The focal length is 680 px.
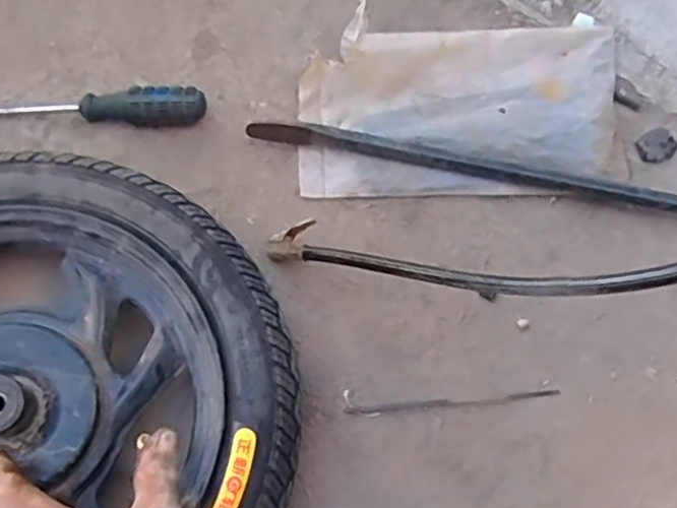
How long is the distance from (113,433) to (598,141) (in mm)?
437

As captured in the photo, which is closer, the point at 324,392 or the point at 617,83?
the point at 324,392

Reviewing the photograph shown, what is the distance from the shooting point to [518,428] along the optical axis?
19.49 inches

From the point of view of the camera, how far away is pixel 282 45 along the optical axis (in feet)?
1.93

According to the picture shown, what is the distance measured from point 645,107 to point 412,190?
0.22 metres

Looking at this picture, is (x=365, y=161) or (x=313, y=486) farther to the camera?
(x=365, y=161)

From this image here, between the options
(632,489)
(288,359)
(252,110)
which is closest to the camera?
(288,359)

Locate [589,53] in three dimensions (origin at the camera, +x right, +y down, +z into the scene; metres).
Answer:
(0.208, -0.167, 0.590)

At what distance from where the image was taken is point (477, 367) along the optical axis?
0.51 meters

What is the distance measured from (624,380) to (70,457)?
15.74 inches

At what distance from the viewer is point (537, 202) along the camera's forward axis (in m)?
0.56

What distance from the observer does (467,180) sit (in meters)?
0.55

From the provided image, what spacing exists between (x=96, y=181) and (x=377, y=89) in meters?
0.24

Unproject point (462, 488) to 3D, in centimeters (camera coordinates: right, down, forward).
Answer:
(8.8, 16.7, 48.0)

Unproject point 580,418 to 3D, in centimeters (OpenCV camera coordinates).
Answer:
(17.8, 12.1, 50.4)

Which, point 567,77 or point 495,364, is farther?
point 567,77

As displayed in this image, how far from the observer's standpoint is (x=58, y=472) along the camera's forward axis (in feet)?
1.31

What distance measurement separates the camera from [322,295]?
511 millimetres

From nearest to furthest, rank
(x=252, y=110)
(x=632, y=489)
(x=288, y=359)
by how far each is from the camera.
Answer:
(x=288, y=359) → (x=632, y=489) → (x=252, y=110)

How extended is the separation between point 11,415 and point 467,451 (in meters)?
0.31

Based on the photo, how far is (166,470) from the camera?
1.242ft

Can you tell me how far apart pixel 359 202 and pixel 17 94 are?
29.1 centimetres

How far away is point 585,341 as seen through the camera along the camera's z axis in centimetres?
52.5
